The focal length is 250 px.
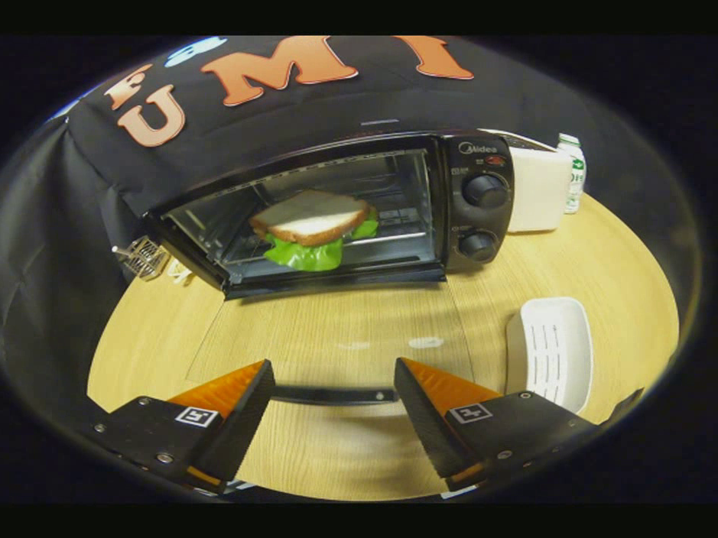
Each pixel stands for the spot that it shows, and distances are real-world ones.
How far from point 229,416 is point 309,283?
23.4 cm

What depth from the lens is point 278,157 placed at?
0.591 ft

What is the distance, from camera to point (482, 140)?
5.50 inches

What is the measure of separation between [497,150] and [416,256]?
0.532 ft

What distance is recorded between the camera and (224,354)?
0.281 meters

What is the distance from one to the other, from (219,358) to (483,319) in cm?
32.8

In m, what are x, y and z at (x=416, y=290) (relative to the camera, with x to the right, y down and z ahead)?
(0.065, 0.027, 0.276)

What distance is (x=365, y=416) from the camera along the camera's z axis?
0.190 meters

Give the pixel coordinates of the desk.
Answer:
[618, 254]

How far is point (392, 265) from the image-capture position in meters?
0.280

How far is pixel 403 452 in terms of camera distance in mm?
157

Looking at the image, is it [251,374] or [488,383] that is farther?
[488,383]

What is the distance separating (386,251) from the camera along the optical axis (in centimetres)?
29.7

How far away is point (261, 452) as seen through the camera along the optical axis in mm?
179

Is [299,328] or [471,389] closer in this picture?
[471,389]

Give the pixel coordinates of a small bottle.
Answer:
[578, 172]

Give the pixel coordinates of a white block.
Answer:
(537, 189)

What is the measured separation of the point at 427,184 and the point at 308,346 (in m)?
0.222

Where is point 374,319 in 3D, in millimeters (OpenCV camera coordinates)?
(17, 61, 263)
